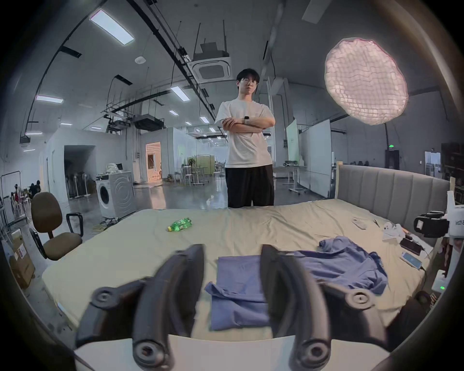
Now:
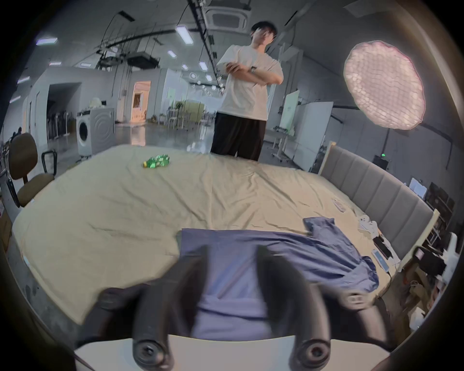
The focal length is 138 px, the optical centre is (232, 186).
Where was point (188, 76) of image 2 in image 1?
[194, 131]
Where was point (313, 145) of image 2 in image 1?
[324, 169]
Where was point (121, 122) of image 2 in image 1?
[139, 183]
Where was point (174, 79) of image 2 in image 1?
[181, 136]
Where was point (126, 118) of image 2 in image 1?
[144, 179]
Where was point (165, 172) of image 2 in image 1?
[189, 234]
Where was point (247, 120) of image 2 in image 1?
[254, 169]
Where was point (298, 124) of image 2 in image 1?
[305, 153]
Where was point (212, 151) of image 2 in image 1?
[230, 206]
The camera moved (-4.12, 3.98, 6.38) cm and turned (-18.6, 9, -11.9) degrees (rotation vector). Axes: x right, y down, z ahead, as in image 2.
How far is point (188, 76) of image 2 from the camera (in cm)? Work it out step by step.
Same point in image 1: (194, 131)
Lens distortion: too large to triangulate
Depth by eye ≈ 545.5 cm
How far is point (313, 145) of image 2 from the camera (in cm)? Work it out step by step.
Same point in image 1: (324, 169)
Lens distortion: too large to triangulate
Depth by eye ≈ 274.1 cm
